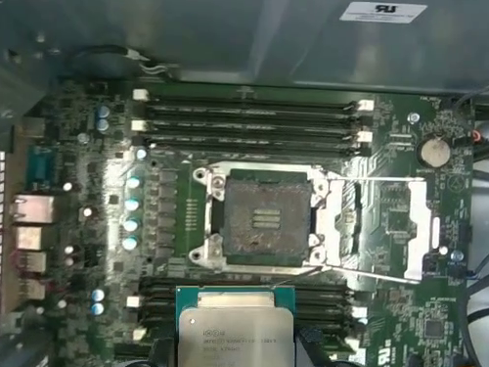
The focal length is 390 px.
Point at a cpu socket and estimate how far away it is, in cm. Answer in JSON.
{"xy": [270, 212], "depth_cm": 26.7}
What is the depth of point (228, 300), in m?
0.15
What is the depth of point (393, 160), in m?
0.27
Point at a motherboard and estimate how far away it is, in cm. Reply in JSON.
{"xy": [332, 195], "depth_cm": 26.2}
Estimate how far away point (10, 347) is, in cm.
23.5
